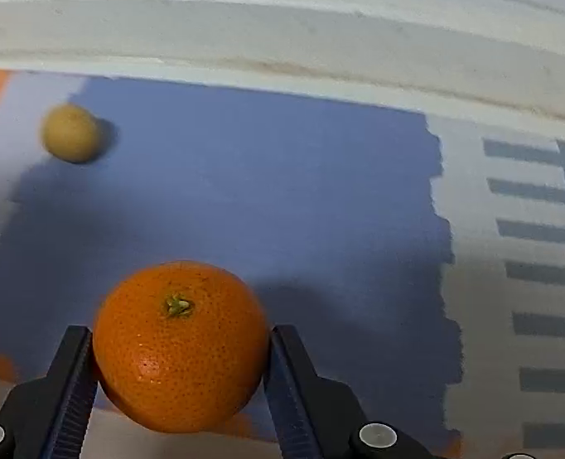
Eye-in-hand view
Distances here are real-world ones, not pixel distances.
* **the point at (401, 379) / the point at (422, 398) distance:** 11mm
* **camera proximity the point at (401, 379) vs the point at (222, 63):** The point at (401, 379)
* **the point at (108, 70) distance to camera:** 277mm
